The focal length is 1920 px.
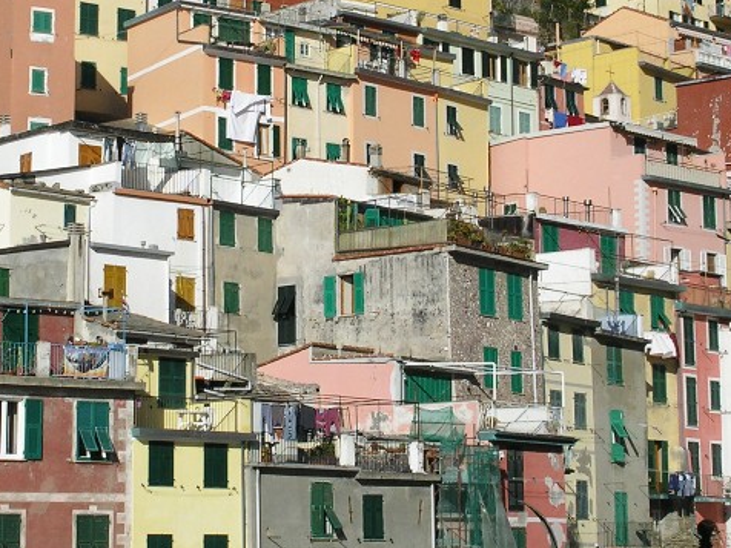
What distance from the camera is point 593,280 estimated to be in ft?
193

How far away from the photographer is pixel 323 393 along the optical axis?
48.6 m

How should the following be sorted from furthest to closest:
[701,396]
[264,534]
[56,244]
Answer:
1. [701,396]
2. [56,244]
3. [264,534]

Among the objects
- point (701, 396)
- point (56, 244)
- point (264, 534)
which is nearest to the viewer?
point (264, 534)

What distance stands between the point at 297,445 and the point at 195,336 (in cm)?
490

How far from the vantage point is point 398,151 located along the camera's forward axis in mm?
69229

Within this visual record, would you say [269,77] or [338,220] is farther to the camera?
[269,77]

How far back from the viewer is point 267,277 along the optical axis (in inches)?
2185

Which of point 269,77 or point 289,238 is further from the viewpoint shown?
point 269,77

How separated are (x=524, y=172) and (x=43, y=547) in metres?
36.3

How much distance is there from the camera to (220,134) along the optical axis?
64.5 m

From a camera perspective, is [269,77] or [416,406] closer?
[416,406]

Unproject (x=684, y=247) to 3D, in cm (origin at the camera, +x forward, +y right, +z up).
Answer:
(6709, 1103, 92)

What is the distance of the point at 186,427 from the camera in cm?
4259

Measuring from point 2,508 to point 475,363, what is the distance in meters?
16.3

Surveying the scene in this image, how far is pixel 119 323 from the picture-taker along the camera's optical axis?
4436cm

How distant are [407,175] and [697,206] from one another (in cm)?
1075

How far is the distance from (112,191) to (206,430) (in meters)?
12.4

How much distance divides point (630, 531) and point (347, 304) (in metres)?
10.3

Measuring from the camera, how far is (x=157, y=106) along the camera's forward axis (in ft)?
218

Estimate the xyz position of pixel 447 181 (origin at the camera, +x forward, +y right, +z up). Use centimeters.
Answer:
(6998, 299, 335)

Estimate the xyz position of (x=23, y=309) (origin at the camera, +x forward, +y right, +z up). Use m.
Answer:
(42.61, -7.61, -0.79)

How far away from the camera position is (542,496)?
160ft
